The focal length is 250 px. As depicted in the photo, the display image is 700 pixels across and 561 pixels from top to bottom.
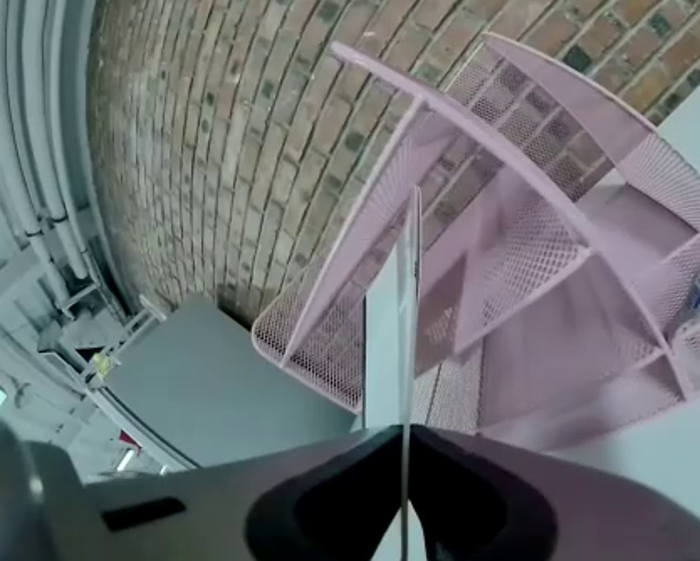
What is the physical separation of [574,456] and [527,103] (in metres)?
0.48

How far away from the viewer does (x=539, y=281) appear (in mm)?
84

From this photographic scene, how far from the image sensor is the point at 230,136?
1.983ft

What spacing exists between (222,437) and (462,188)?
0.95 m

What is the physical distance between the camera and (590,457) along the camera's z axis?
0.373 feet

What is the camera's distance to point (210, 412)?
742 millimetres

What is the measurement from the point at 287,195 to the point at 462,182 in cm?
41.3

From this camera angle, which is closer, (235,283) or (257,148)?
(257,148)

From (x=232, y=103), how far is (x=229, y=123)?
5.1 centimetres

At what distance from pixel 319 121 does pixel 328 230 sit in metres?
0.25

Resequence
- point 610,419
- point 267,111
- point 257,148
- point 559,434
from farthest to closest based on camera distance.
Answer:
point 257,148
point 267,111
point 559,434
point 610,419

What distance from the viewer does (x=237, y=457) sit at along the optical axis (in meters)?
0.68

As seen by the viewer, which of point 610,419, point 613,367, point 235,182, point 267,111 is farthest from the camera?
point 235,182

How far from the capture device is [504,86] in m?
0.31

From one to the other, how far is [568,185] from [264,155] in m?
0.65

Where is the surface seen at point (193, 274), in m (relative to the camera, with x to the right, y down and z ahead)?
(-0.680, -0.033, 1.067)

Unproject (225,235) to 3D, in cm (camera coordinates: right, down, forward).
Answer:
(-40.7, -14.6, 82.2)

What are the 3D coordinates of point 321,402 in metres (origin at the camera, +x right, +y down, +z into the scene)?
(-0.120, 0.452, 0.903)

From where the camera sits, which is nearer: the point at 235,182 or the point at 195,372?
the point at 235,182

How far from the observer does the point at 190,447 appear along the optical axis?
64.8 cm

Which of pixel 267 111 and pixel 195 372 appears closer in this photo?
pixel 267 111

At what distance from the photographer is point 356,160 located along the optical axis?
505mm

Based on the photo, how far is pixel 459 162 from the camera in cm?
41.2
